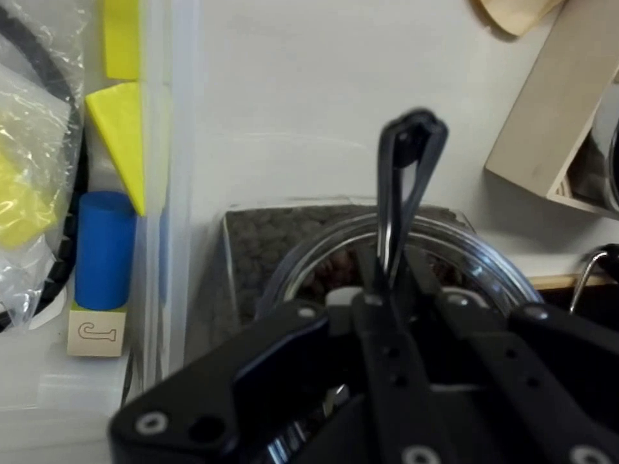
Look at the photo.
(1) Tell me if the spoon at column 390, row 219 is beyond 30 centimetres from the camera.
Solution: Nope.
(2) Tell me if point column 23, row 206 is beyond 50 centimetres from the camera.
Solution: Nope.
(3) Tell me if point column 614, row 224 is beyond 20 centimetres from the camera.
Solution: Yep.
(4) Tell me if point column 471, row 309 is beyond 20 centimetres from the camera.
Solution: Nope.
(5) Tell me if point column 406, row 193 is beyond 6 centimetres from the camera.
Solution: Yep.
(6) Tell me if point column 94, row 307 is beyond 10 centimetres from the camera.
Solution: Yep.
